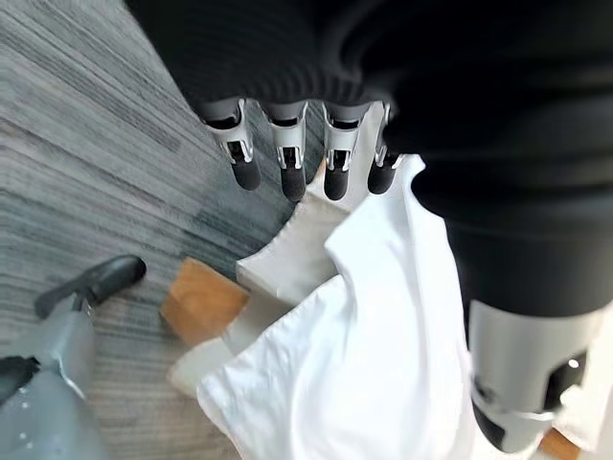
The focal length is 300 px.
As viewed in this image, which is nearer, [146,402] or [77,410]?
[77,410]

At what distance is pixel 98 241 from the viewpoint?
556 millimetres

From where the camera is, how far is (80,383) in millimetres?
308

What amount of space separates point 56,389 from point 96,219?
378 millimetres

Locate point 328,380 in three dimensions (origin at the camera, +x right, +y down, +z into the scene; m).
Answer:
(0.014, 0.126, 0.284)

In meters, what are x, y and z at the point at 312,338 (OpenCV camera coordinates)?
(-0.001, 0.092, 0.301)

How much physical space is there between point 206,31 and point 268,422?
12.59 inches

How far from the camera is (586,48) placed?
39mm

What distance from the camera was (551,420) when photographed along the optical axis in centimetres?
6.9

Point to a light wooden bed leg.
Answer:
[202,302]

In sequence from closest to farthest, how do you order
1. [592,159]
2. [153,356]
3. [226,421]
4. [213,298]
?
1. [592,159]
2. [226,421]
3. [213,298]
4. [153,356]

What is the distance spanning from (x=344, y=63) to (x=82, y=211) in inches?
24.73

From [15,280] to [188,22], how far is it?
65.0 cm

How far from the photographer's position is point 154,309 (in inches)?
25.02

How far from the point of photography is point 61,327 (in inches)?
14.49

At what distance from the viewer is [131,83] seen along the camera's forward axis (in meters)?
0.54

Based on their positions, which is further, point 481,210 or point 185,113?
point 185,113

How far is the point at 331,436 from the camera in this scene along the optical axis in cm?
27.4
